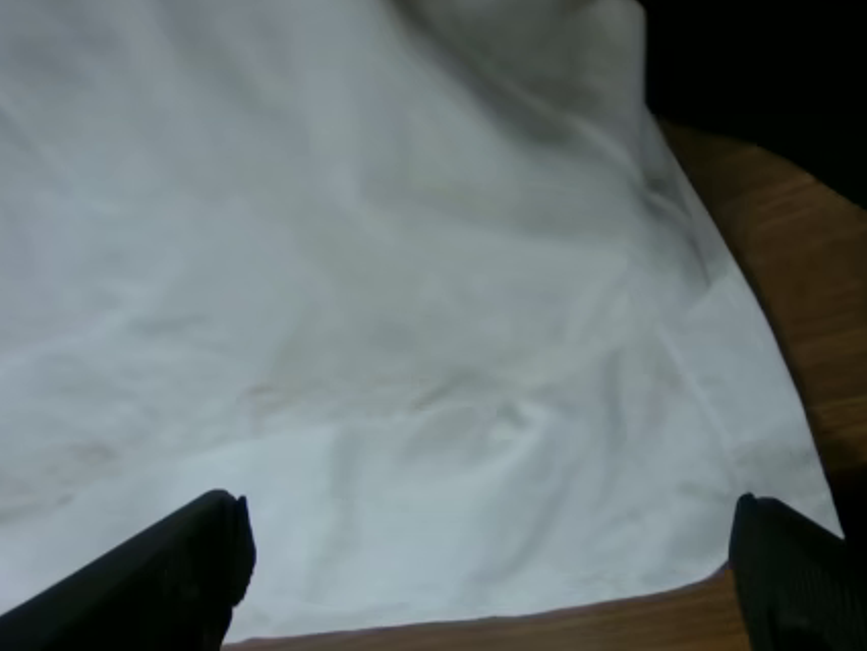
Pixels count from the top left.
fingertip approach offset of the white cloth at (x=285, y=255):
4.0 in
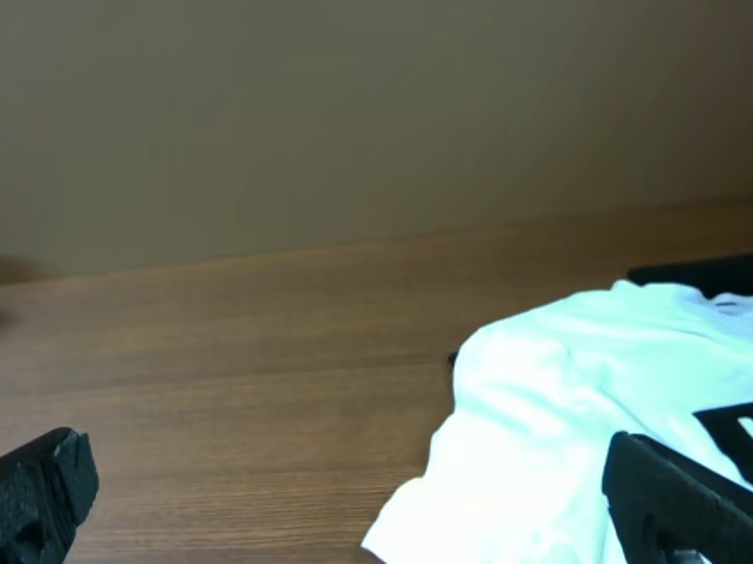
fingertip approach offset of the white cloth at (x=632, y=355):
9.4 in
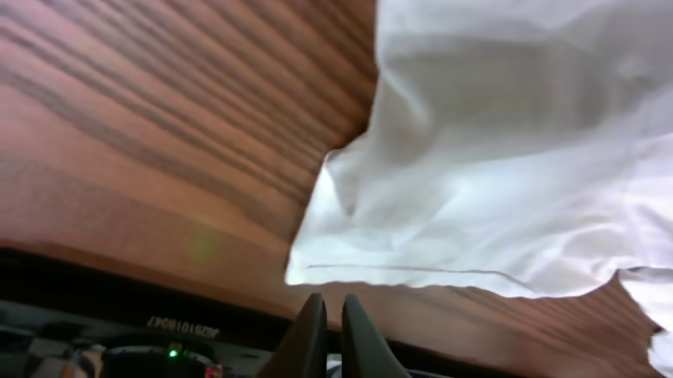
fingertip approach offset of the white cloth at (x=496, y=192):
2.7 in
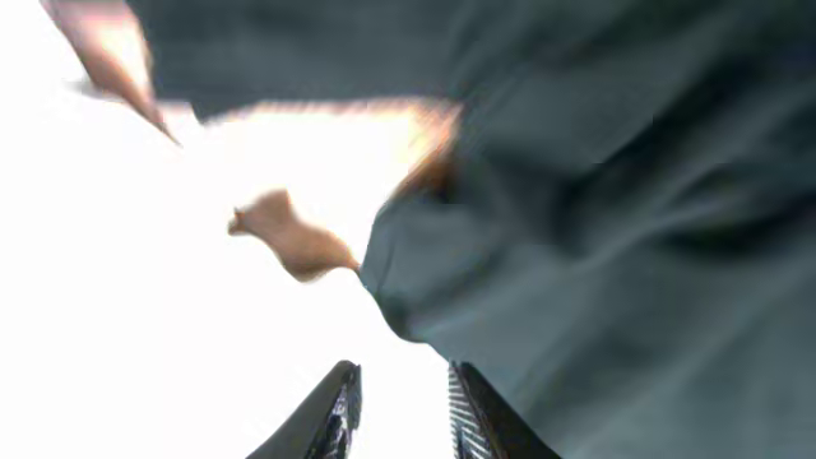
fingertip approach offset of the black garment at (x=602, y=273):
2.1 in
